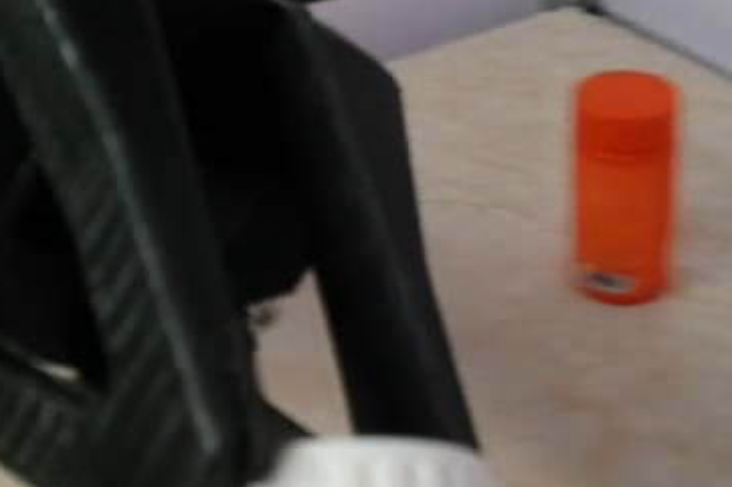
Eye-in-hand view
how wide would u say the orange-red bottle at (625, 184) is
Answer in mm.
It's about 49 millimetres across.
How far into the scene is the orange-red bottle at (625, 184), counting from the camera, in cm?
That's 47.1 centimetres.
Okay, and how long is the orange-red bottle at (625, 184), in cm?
11.6 centimetres or so.
